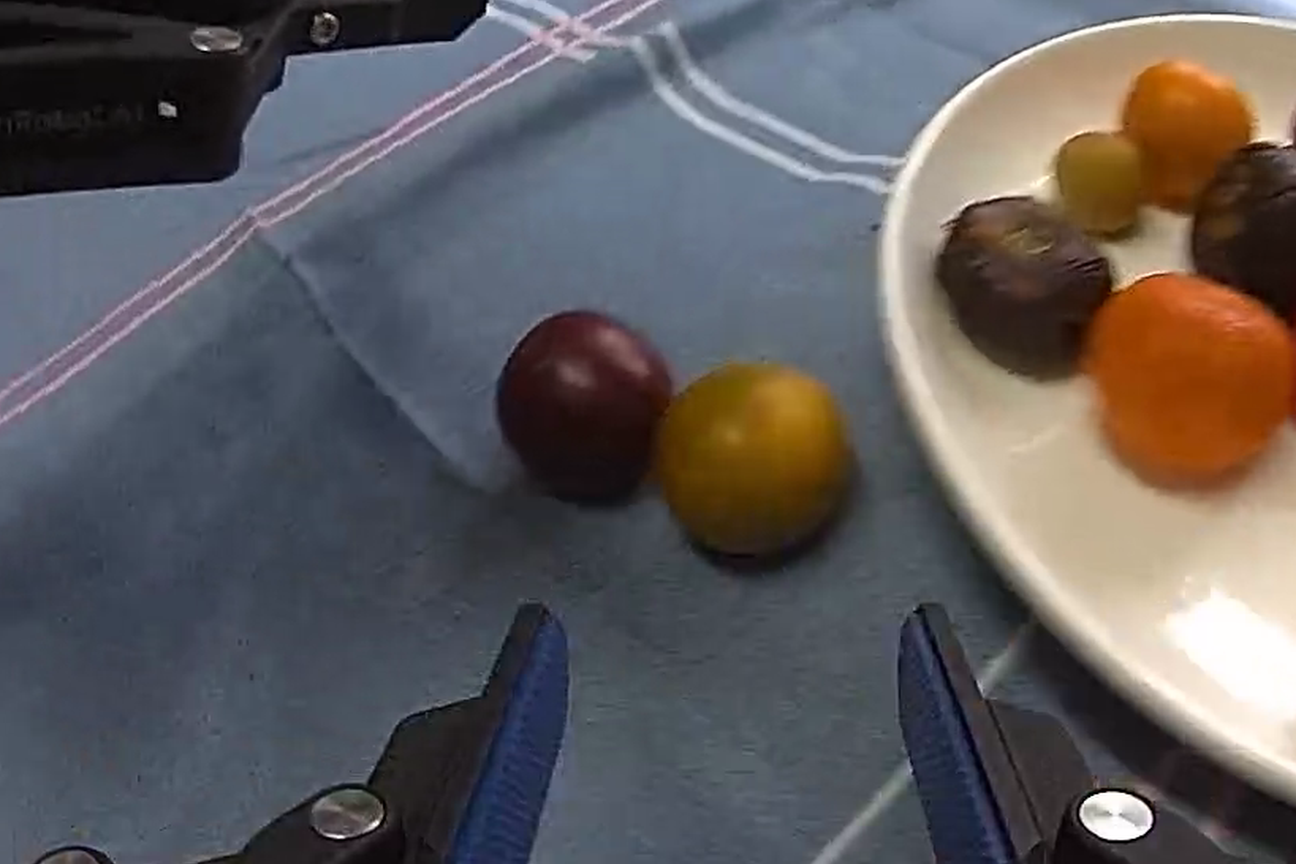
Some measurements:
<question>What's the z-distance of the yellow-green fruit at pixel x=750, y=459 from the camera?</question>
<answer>Roughly 18.4 cm.</answer>
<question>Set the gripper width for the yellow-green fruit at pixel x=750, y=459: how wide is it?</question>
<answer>Roughly 3.9 cm.</answer>
